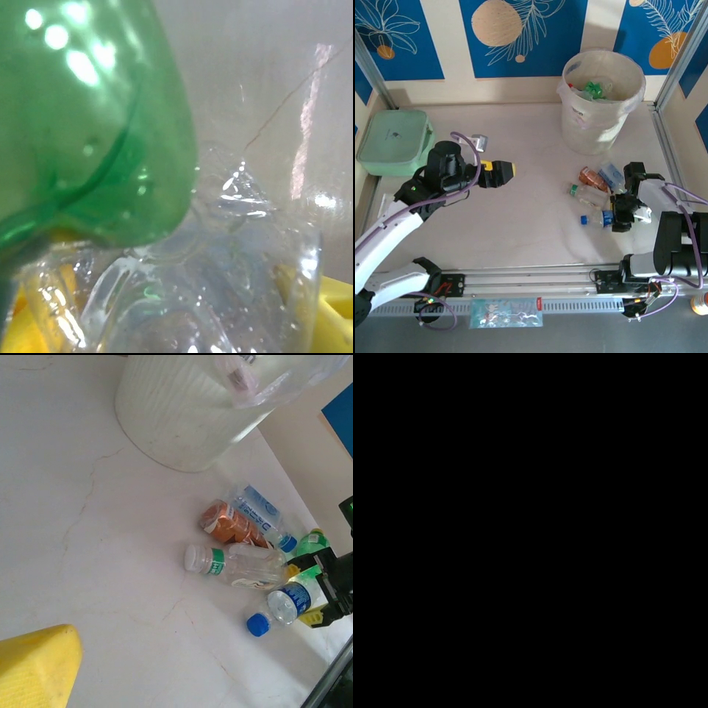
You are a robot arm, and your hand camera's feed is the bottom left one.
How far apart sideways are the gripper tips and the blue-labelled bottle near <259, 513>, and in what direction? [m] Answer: right 0.072
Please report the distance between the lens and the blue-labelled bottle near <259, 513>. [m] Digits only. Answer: 0.505
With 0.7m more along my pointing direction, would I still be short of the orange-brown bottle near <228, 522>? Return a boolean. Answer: False
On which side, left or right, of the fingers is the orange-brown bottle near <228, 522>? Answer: right
